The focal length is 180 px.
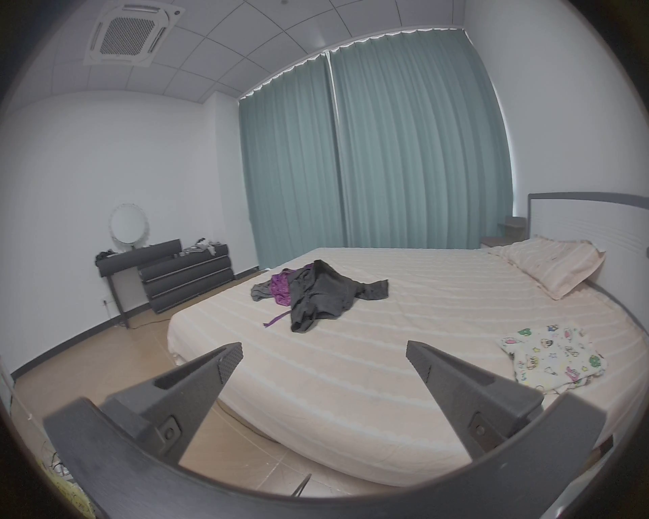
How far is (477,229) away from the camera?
1348 mm

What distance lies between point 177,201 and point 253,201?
1075mm

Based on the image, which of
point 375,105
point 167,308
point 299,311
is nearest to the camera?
point 299,311

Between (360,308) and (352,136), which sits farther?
(352,136)

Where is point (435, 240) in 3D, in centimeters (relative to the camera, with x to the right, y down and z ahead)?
(109.2, -18.6, 153.6)

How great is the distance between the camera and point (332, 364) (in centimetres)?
38.1

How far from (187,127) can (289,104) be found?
151.9cm

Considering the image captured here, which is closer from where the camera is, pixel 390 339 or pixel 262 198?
pixel 390 339

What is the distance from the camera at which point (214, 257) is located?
2110 millimetres

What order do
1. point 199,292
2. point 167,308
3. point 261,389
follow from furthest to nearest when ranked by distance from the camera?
point 199,292, point 167,308, point 261,389

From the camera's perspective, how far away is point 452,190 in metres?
1.346

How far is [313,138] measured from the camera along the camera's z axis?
1.778 meters

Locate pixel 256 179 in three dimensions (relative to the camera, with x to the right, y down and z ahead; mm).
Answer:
(-980, -1155, 2299)

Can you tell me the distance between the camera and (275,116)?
1.894 m

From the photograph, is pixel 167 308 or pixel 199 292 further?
pixel 199 292

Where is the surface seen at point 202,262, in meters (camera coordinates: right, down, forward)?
(-1.557, 0.038, 1.977)

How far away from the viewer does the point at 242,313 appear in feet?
2.159

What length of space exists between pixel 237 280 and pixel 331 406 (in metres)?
2.466

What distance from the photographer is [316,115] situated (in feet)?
5.507

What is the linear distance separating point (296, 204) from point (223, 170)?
120.7cm

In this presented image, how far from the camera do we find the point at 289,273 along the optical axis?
864 millimetres

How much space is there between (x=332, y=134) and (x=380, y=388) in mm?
2142

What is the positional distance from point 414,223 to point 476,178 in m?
0.761
